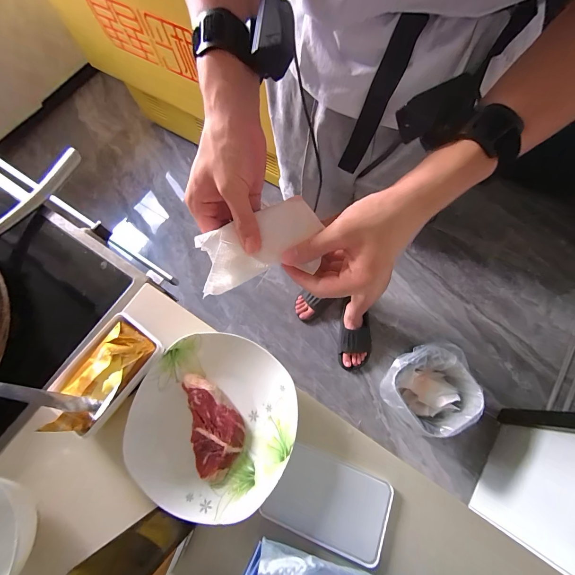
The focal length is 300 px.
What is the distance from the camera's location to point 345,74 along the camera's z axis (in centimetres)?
39.6

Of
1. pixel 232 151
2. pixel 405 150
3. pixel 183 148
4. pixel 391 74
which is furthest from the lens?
pixel 183 148

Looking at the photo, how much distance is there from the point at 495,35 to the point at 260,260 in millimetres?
365

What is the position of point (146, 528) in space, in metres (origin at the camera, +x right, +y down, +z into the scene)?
(-0.130, 0.223, 0.280)

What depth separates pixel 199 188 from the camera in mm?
279

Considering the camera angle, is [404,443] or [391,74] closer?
[391,74]

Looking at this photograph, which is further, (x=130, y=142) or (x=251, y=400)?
(x=130, y=142)

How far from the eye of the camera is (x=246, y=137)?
0.265 m

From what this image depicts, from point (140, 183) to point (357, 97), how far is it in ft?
5.080

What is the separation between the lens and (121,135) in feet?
5.772

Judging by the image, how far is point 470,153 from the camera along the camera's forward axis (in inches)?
9.33

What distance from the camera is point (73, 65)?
1748 mm

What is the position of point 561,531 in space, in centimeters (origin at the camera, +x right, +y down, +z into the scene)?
(65.5, 58.2, 72.4)

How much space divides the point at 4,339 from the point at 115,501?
0.272 meters

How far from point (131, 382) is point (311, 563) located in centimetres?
26.6

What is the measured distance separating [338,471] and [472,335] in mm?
1111

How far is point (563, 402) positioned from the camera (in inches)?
44.03

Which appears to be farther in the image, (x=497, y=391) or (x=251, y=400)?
(x=497, y=391)

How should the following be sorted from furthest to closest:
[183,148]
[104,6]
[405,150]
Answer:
[183,148]
[104,6]
[405,150]

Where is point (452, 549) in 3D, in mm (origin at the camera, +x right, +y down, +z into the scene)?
(207, 328, 380)

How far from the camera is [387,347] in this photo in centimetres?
122.1

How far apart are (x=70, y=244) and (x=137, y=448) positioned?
3.981 ft

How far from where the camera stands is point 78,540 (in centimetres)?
33.5
